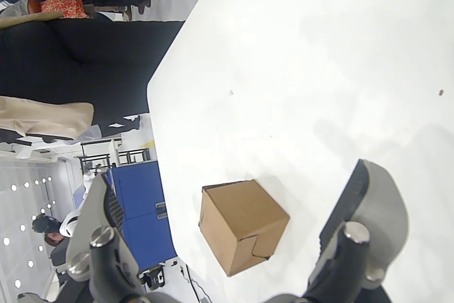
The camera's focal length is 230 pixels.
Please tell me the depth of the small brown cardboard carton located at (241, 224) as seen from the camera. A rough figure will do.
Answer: 26 centimeters from the camera.
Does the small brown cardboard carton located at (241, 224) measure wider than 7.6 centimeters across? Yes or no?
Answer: yes
